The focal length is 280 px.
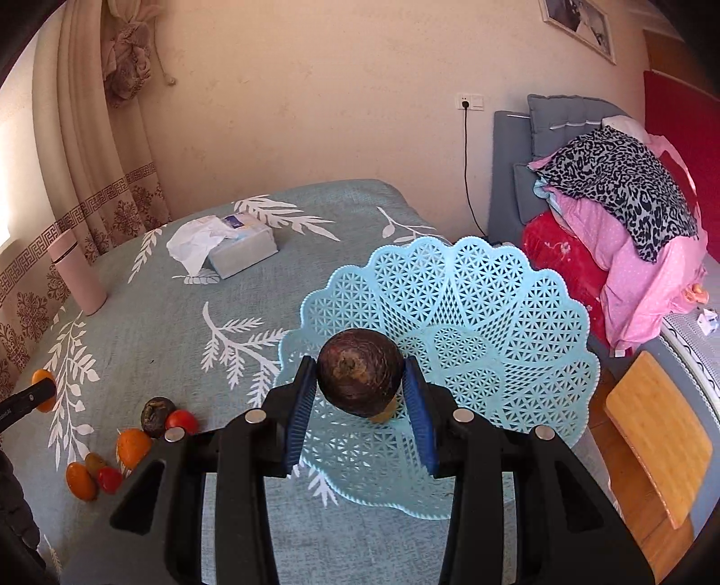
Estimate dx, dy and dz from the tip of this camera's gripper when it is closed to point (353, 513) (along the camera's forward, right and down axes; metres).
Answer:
(0.007, -0.003, 0.103)

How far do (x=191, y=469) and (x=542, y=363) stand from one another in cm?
20.8

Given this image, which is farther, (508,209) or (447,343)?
(508,209)

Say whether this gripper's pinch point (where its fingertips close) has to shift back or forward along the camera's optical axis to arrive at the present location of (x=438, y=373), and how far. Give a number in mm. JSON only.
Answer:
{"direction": "forward", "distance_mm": 73}

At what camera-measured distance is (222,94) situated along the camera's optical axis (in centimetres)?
83.6

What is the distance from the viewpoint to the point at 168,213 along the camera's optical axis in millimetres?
1014

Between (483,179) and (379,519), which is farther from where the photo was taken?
(483,179)

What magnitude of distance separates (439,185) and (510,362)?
4.450 feet

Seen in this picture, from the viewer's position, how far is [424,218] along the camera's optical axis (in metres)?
1.443

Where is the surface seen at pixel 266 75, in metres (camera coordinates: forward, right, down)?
(0.840, -0.376, -0.915)

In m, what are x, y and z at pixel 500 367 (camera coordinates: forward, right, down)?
(0.190, 0.112, 0.057)

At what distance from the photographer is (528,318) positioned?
188mm

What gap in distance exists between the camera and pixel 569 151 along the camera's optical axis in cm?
95.9

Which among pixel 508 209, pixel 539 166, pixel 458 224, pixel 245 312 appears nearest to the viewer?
pixel 245 312

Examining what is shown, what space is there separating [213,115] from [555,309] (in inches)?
51.02

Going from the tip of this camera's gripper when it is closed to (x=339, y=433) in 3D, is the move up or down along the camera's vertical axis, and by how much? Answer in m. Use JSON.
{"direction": "down", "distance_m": 0.054}

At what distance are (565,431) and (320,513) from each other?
156mm

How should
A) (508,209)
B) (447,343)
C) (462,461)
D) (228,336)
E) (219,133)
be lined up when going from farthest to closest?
(508,209), (219,133), (228,336), (447,343), (462,461)

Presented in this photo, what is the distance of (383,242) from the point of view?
1.208 ft

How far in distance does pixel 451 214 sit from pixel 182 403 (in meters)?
1.542

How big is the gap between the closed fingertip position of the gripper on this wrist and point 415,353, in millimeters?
105

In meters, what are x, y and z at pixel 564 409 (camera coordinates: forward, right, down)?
(0.118, 0.121, 0.067)

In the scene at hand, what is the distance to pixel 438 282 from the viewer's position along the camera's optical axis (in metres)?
0.244

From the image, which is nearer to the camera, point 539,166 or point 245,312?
point 245,312

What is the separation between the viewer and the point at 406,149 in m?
1.192

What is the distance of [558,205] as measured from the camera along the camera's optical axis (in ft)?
3.306

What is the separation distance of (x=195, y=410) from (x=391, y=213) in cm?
38.8
